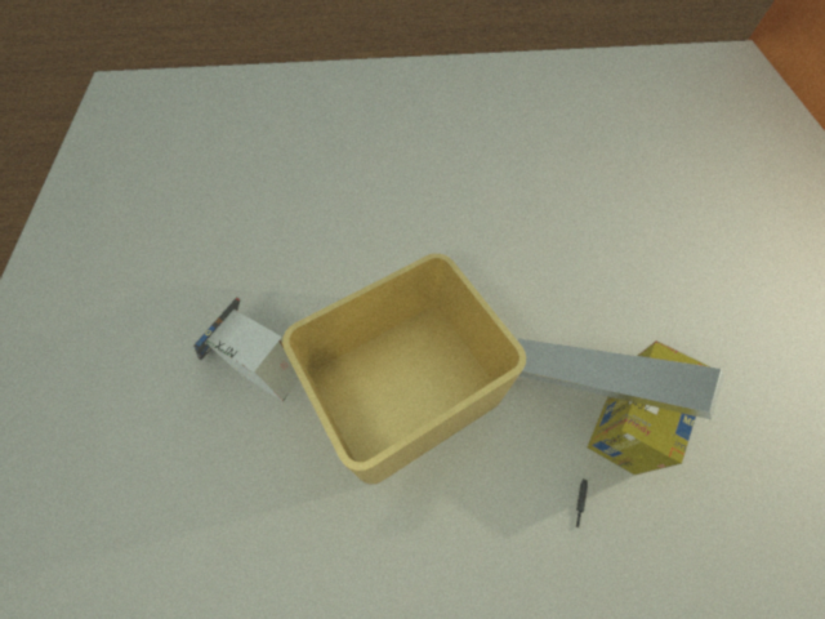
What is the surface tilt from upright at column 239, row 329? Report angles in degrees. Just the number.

90

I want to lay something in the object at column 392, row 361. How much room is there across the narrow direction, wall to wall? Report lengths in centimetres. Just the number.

16.0

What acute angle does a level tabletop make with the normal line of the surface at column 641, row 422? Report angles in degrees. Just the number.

90

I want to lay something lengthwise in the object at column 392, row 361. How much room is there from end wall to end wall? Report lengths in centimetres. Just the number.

20.2

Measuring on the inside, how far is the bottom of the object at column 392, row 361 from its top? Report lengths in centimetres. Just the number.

12.5

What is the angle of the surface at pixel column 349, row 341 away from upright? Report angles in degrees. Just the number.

0

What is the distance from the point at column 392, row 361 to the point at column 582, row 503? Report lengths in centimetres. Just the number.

28.3

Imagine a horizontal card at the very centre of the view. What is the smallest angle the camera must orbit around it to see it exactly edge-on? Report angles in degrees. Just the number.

62

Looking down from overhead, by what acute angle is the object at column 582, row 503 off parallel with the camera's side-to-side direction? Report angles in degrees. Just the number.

70

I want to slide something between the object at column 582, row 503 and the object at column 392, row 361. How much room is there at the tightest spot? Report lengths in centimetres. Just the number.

12.8

